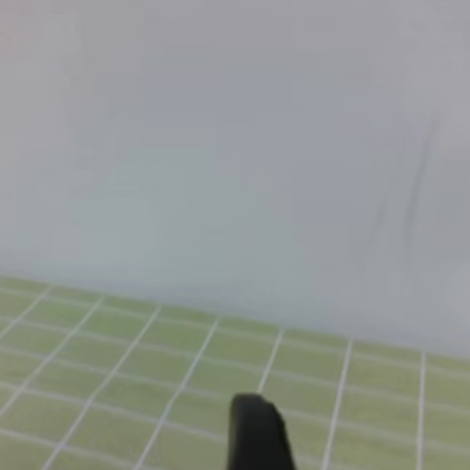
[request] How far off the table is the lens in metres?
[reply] 0.263m
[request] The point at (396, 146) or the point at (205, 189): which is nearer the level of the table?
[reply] the point at (205, 189)
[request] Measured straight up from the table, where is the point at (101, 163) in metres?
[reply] 0.109m
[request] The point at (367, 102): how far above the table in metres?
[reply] 0.169m
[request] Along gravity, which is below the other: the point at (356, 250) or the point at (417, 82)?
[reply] the point at (356, 250)
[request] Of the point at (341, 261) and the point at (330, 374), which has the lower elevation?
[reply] the point at (330, 374)
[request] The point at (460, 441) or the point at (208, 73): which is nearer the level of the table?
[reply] the point at (460, 441)
